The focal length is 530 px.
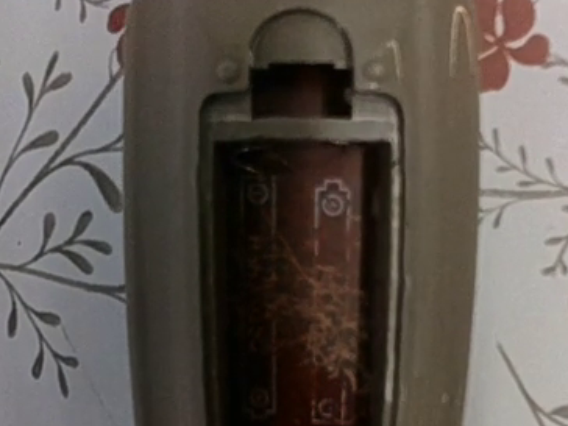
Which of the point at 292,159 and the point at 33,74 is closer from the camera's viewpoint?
the point at 292,159

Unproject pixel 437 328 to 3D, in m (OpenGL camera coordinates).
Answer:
(0.020, -0.015, -0.065)

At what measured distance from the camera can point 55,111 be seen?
101 mm

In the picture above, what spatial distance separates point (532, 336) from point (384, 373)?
3.7 centimetres

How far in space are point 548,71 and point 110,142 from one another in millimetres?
81

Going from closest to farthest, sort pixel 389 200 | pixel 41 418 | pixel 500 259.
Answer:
1. pixel 389 200
2. pixel 500 259
3. pixel 41 418

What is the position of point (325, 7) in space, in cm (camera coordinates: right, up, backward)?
(0.5, 2.6, -6.4)

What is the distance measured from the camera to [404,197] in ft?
0.210

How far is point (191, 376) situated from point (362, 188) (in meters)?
0.033

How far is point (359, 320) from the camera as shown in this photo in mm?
71

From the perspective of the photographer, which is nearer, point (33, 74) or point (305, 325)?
point (305, 325)

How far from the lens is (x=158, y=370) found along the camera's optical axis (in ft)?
0.216

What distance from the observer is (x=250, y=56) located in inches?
2.53

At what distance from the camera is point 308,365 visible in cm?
7.1

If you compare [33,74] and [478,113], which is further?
[33,74]

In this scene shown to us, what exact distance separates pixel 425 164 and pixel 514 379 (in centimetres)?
4.9

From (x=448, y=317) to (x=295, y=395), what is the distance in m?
0.024

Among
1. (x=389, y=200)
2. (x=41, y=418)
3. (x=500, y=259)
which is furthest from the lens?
(x=41, y=418)

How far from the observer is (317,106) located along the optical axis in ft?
0.219

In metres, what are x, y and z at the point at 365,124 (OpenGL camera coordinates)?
(0.010, 0.011, -0.065)

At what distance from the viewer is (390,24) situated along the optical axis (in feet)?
0.210

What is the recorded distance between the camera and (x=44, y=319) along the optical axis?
0.106m

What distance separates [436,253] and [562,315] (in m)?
0.039
